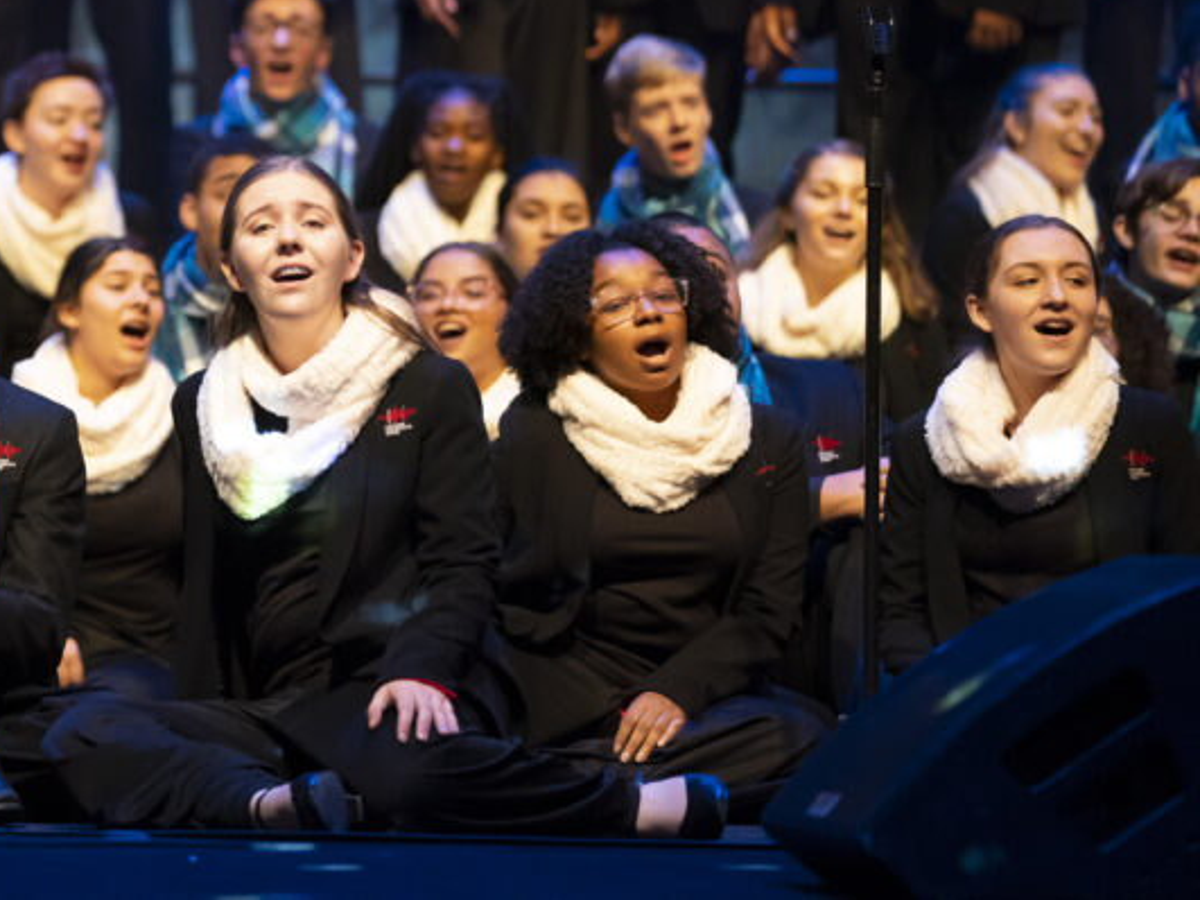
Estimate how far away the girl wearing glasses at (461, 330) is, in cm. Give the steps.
Edges: (432, 250), (519, 393)
Physical size ~ 29.9 cm
Size in the image = sqrt((519 - 432)**2 + (393 - 250)**2) = 167 px
Focal length ~ 6820 px
Depth = focal length * physical size / size in the image = 6820 * 29.9 / 167 = 1221.1 cm
